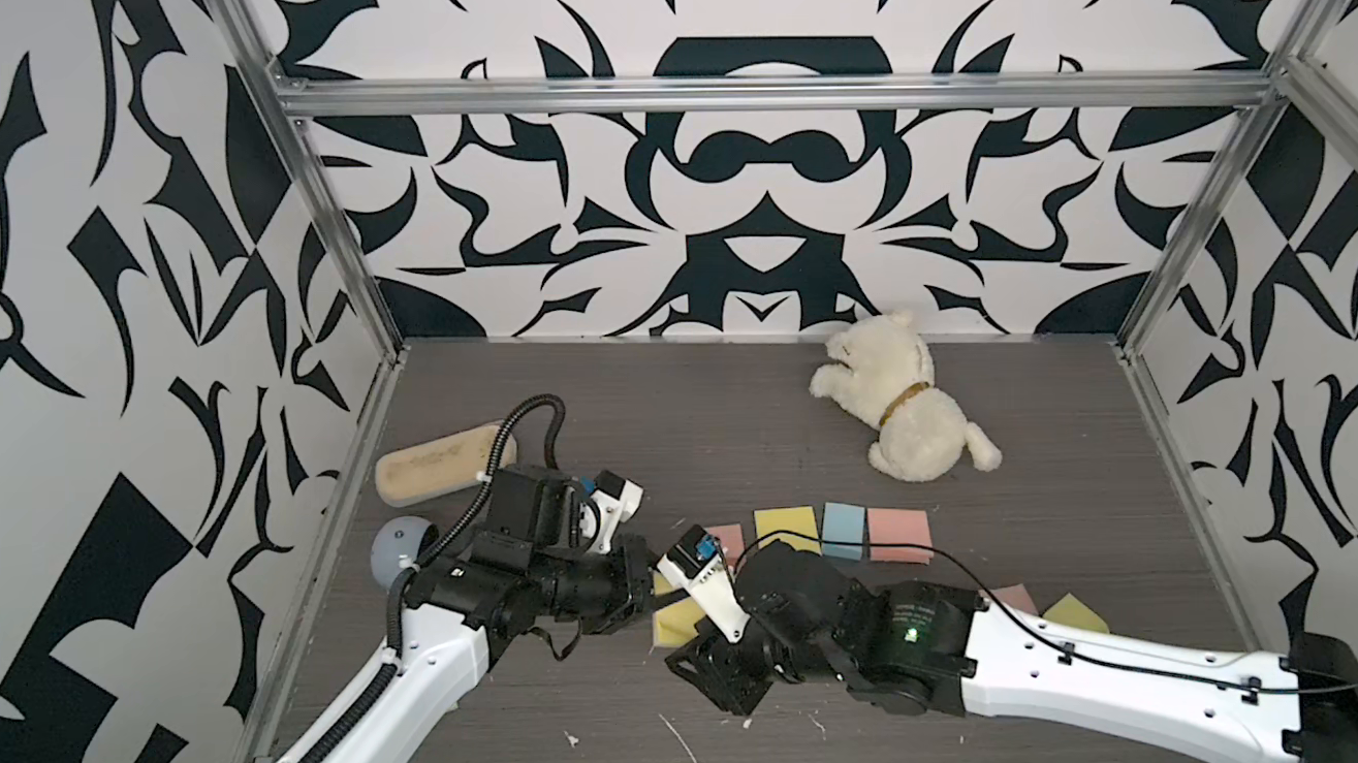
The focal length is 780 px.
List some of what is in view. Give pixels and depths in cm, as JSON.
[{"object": "white plush dog toy", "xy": [881, 371], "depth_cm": 105.4}]
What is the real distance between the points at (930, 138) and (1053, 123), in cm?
15.4
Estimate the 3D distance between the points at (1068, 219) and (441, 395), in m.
0.957
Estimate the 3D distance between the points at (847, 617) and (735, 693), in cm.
13.4
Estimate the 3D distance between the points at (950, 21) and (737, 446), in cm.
58.5
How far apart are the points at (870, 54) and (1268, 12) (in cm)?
44.6
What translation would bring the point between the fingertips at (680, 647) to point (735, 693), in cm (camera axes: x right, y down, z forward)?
5.0, 0.8, -9.6
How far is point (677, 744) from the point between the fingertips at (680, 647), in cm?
19.3
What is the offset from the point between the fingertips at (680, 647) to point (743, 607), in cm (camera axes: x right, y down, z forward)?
5.5, -7.9, -17.7
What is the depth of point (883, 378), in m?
1.052
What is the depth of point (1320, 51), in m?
0.887
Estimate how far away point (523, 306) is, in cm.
121.2
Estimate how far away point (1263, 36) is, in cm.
90.6
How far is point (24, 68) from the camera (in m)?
0.619
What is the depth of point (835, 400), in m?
1.088
